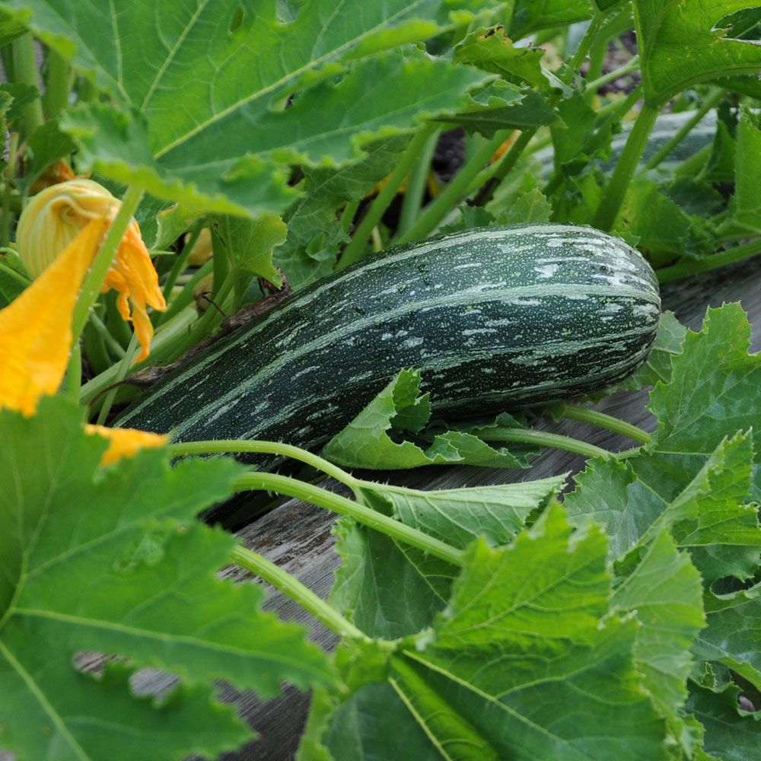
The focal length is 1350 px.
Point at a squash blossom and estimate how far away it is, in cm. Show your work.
Position in the image: (65, 227)
Edges: (36, 195), (162, 310)
Apparent size = sqrt((162 - 36)^2 + (310 - 195)^2) = 171 px
Real size ≈ 9.1 cm
Distance = focal length * real size / apparent size = 1350 * 9.1 / 171 = 71.8 cm
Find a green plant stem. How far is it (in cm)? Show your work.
Position in the image: (349, 511)
Edges: (244, 475), (461, 555)
Apparent size = sqrt((461 - 244)^2 + (555 - 475)^2) = 231 px
Real size ≈ 12.4 cm
Distance = focal length * real size / apparent size = 1350 * 12.4 / 231 = 72.5 cm
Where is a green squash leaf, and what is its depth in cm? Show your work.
Position in the image: (409, 418)
Edges: (336, 434), (530, 450)
Apparent size = sqrt((530 - 336)^2 + (450 - 434)^2) = 195 px
Real size ≈ 11.9 cm
Distance = focal length * real size / apparent size = 1350 * 11.9 / 195 = 82.4 cm
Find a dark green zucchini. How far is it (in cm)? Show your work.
Position in the image: (429, 327)
Edges: (117, 422), (654, 281)
Apparent size = sqrt((654 - 117)^2 + (422 - 281)^2) = 555 px
Real size ≈ 36.6 cm
Distance = focal length * real size / apparent size = 1350 * 36.6 / 555 = 89.0 cm
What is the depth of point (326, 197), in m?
0.96
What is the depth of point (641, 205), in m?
1.05
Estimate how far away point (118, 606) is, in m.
0.59
